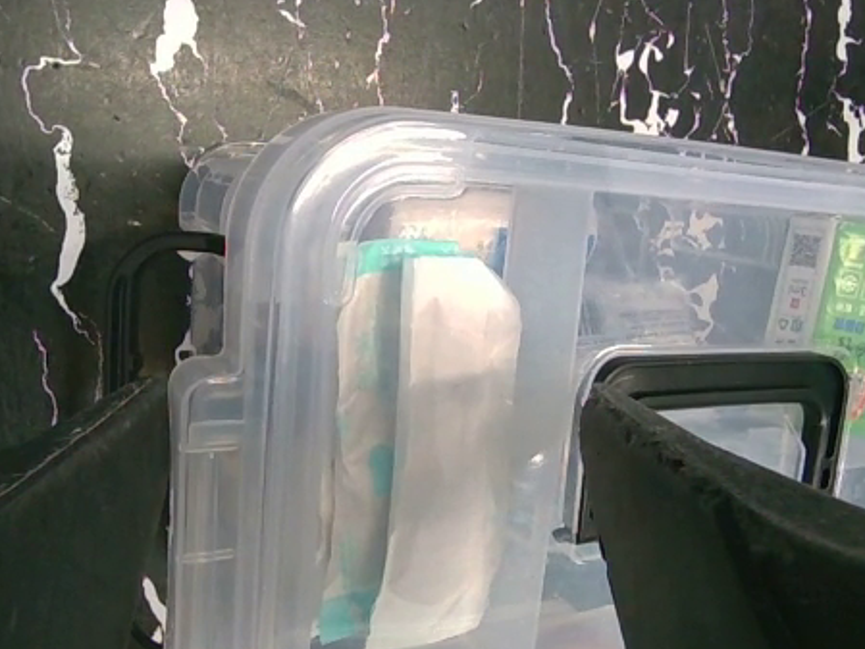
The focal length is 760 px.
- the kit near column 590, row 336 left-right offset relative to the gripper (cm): right by 4.5
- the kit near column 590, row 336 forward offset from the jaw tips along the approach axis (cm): 1.5
